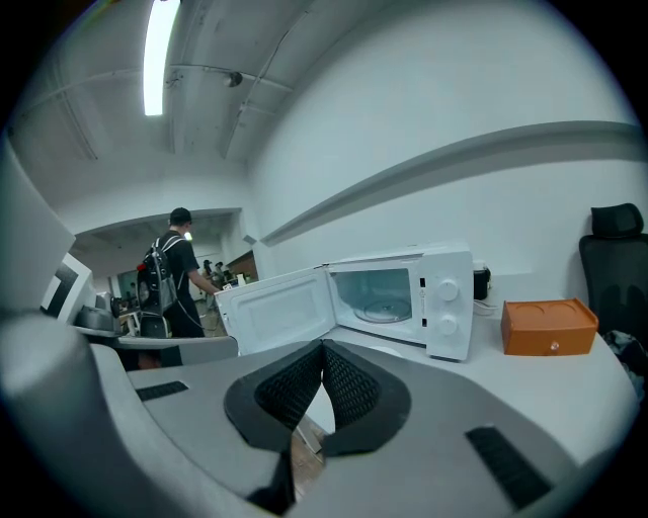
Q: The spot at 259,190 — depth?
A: It's about 216 centimeters away.
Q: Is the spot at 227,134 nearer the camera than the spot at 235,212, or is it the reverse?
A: Pretty sure it's the spot at 227,134.
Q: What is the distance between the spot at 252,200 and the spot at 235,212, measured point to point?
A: Approximately 49 centimeters.
